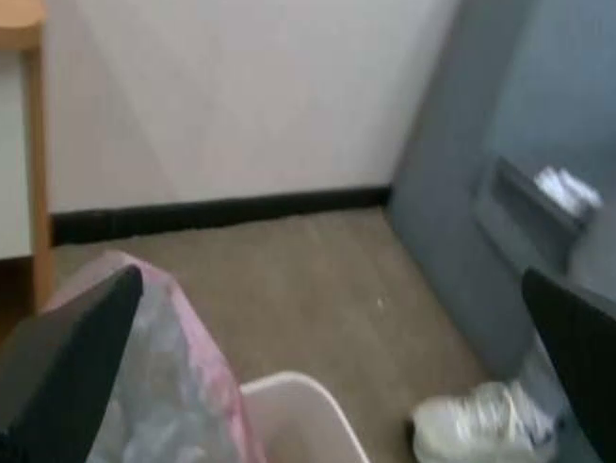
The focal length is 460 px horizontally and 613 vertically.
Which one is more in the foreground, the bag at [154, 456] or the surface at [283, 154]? the bag at [154, 456]
